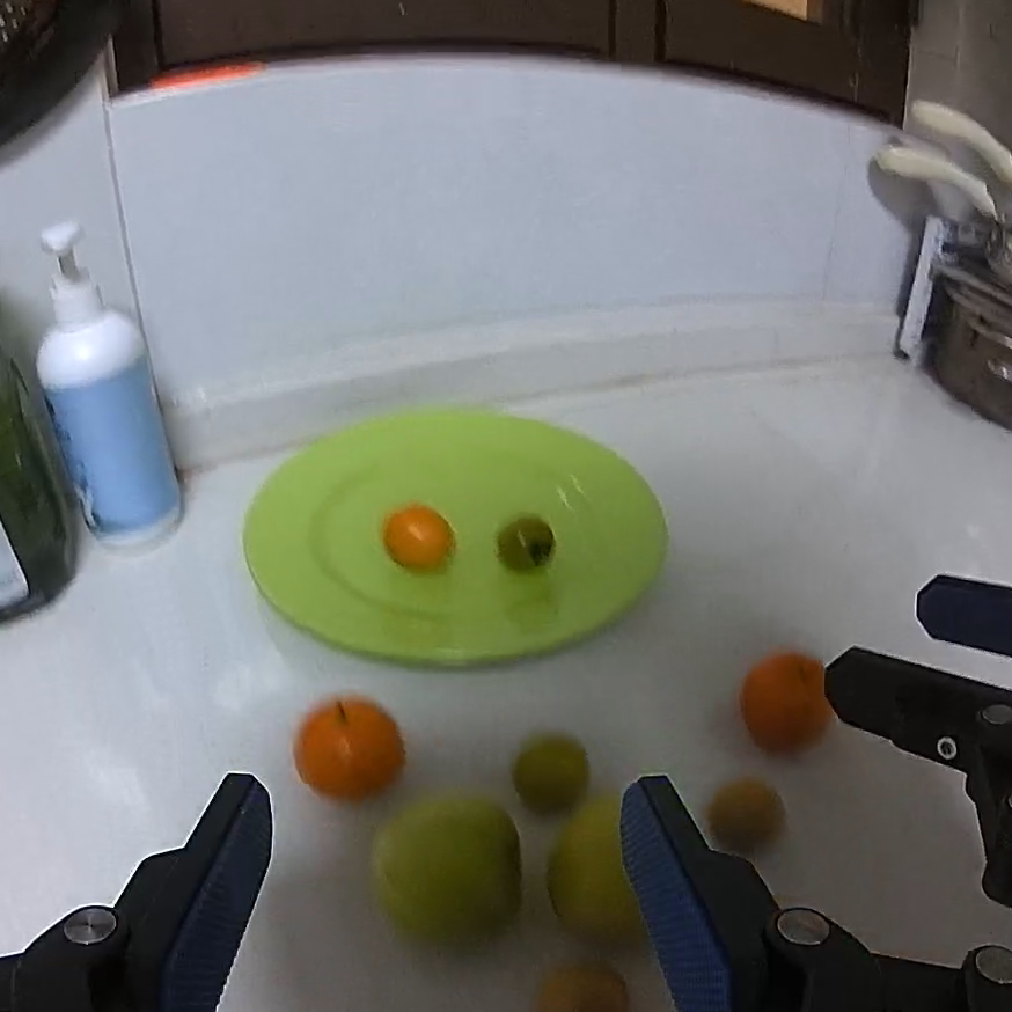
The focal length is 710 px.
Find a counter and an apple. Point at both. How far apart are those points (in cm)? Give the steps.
Counter: pixel (801, 468), depth ≈ 44.7 cm
Apple: pixel (447, 866), depth ≈ 19.8 cm
Difference across the image ≈ 30.3 cm
Depth difference = 44.7 - 19.8 = 24.9 cm
Distance = √(difference across the image² + depth difference²) = √(30.3² + 24.9²) = 39.2 cm
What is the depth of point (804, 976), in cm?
6.5
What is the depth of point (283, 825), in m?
0.26
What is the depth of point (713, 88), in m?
0.41
